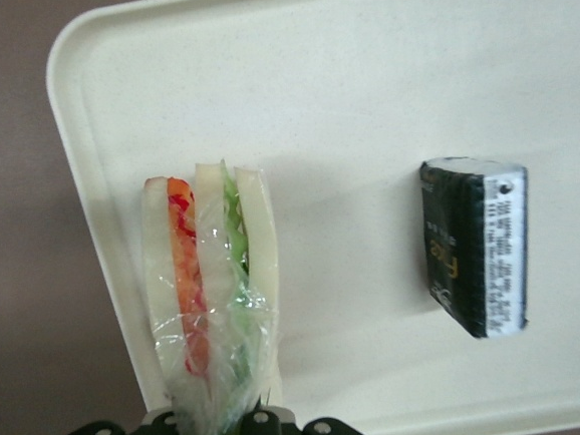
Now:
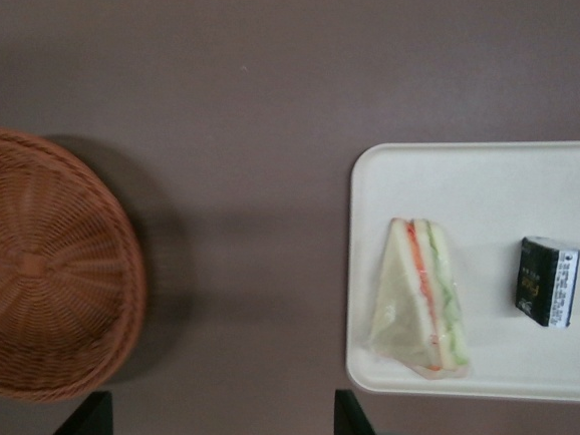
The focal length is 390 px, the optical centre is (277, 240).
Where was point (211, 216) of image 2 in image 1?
out of view
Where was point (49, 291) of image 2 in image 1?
out of view
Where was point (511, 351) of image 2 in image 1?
[437, 370]
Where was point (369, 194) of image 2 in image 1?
[108, 131]
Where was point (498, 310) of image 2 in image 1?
[400, 306]
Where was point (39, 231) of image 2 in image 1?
out of view
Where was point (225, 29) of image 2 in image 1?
out of view
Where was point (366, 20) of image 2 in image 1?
out of view
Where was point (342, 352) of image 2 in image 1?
hidden
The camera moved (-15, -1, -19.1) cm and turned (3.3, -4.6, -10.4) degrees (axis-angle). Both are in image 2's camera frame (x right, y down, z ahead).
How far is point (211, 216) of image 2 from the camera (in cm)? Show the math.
Match in image 1: out of view, so can't triangulate
Depth ≈ 41.4 cm
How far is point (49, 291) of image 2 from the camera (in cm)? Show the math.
Match in image 1: out of view, so can't triangulate
Depth ≈ 43.7 cm
